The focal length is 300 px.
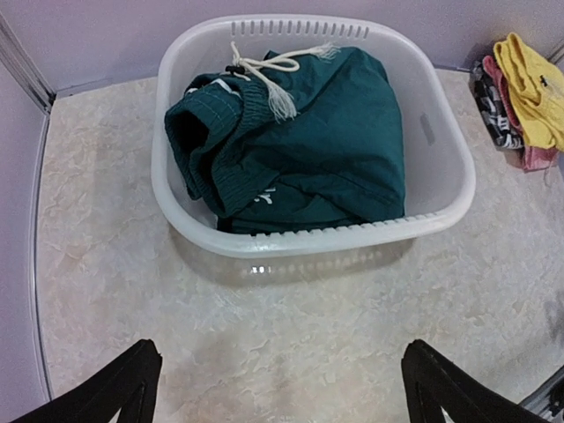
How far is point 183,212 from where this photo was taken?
24.3 centimetres

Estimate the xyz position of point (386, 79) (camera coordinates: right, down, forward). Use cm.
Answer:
(15.3, -18.2, 38.6)

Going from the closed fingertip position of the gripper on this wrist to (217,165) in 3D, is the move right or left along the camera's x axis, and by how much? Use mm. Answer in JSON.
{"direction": "left", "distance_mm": 64}

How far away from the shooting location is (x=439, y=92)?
332 millimetres

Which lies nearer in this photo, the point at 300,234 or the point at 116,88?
the point at 300,234

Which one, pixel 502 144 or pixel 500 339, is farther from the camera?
pixel 502 144

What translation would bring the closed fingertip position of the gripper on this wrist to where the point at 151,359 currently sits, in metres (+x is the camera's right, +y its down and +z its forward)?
(-0.045, 0.000, -0.005)

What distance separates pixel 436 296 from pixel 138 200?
45.4 centimetres

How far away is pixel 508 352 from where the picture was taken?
0.376 meters

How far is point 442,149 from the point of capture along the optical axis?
33.5 centimetres

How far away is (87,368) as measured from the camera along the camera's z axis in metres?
0.307

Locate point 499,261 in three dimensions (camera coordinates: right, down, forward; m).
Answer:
(0.387, 0.096, 0.426)

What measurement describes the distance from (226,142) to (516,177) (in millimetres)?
584

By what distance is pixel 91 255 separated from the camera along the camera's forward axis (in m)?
0.354

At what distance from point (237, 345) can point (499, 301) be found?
0.434 meters

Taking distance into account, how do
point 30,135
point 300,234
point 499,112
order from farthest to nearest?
point 499,112 → point 30,135 → point 300,234

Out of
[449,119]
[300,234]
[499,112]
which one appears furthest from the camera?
[499,112]

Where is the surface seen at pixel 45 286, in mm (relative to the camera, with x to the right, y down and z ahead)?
(-337, 115, 330)

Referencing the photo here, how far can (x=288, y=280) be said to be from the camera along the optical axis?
379 millimetres

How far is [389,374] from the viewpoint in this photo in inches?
13.88

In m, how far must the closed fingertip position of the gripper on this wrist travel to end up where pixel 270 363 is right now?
0.290

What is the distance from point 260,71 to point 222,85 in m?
0.058

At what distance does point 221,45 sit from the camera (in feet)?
1.102

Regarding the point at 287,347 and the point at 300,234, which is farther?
the point at 287,347

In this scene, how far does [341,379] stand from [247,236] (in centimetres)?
25.3

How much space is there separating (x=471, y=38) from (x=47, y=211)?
84.7 cm

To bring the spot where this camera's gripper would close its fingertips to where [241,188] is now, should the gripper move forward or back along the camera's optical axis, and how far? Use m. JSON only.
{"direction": "forward", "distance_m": 0.233}
